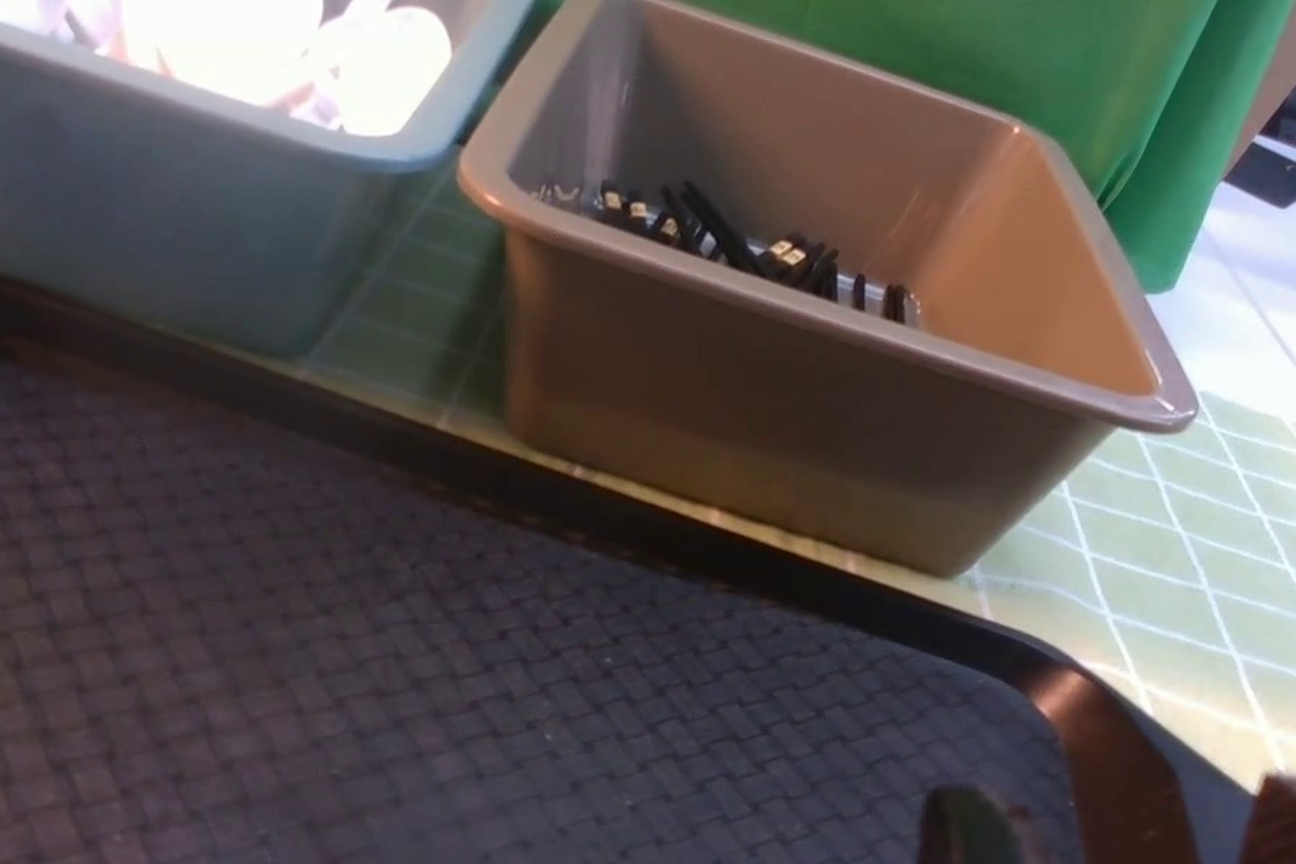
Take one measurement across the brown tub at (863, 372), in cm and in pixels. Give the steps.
True span ≈ 20.6 cm
Edge pixels: (457, 174), (1191, 421)
Apparent span = √((1191 - 457)² + (421 - 174)²) = 774 px
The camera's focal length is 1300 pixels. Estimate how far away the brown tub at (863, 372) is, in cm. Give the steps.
Depth = focal length · true span / apparent span = 1300 · 20.6 / 774 = 34.6 cm
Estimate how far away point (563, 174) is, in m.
0.486
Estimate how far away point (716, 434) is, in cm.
38.1
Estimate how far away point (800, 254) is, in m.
0.571
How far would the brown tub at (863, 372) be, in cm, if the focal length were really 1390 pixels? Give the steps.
Depth = focal length · true span / apparent span = 1390 · 20.6 / 774 = 37.0 cm
